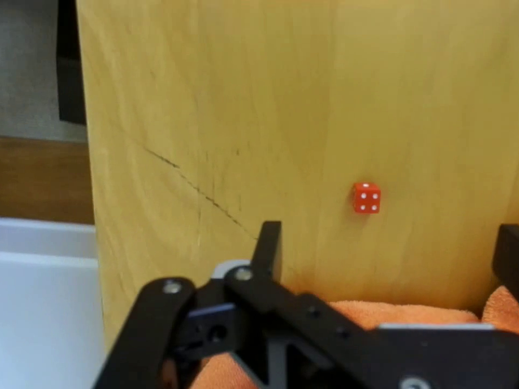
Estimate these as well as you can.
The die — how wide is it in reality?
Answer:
0.7 inches.
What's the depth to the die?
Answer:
9.9 inches.
